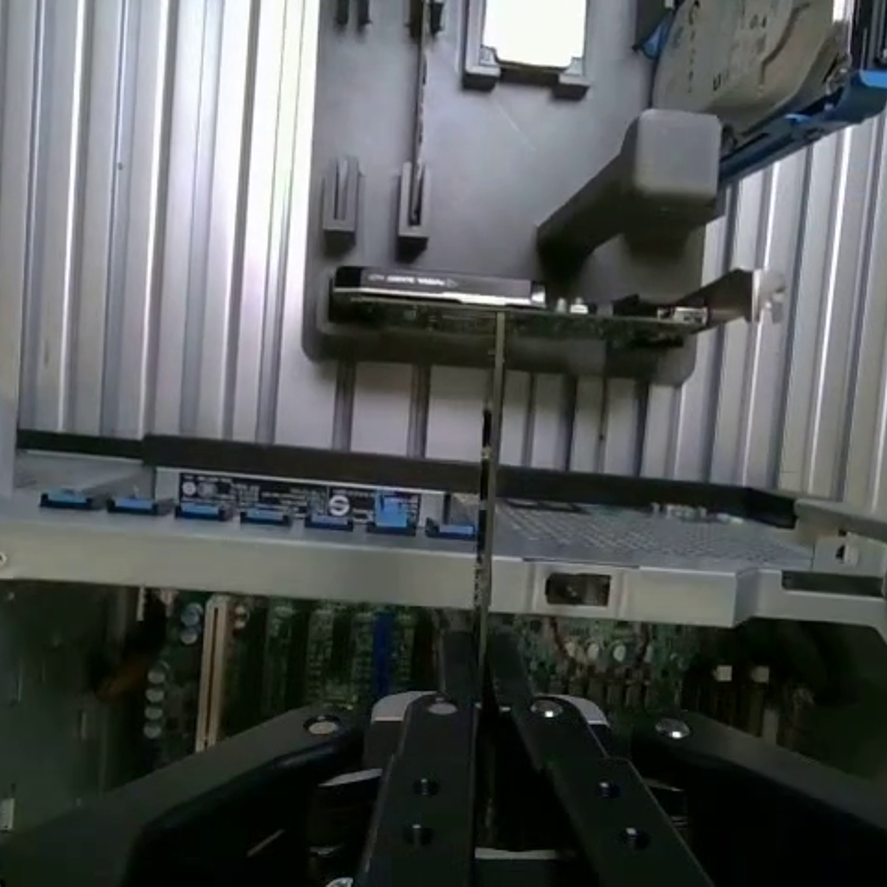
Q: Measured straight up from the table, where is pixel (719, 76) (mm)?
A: About 82 millimetres
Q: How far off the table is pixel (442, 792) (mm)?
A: About 300 millimetres
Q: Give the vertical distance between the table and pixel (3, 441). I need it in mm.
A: About 137 millimetres
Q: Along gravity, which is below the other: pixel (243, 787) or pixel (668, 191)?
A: Pixel (668, 191)
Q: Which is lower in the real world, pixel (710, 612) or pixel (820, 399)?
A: Pixel (820, 399)
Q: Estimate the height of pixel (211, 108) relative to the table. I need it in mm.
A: About 0 millimetres
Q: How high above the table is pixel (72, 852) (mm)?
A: About 308 millimetres
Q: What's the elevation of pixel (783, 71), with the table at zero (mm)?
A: About 128 millimetres
